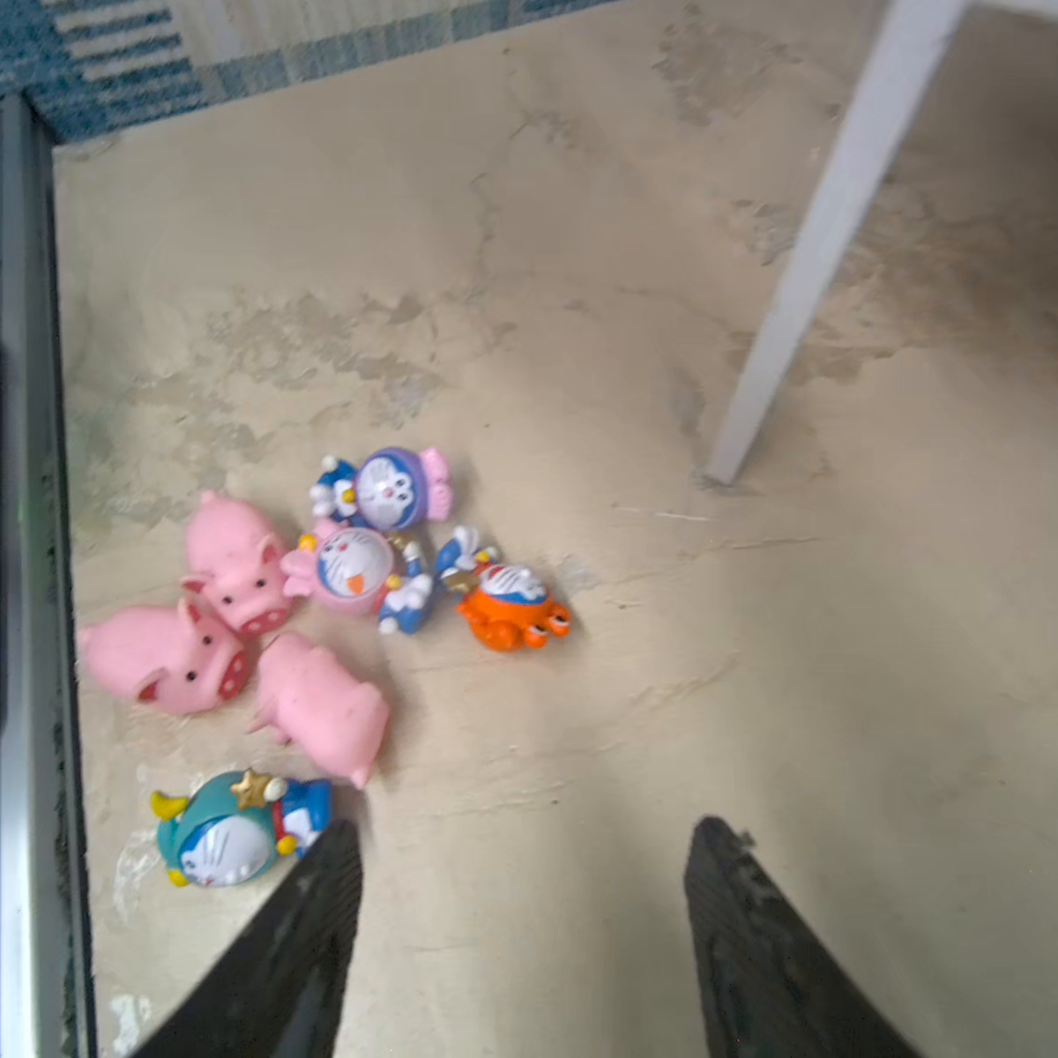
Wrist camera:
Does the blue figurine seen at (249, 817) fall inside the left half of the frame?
Yes.
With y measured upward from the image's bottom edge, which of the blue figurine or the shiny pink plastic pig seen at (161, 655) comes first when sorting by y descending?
The shiny pink plastic pig.
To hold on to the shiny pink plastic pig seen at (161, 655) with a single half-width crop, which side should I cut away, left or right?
Right.
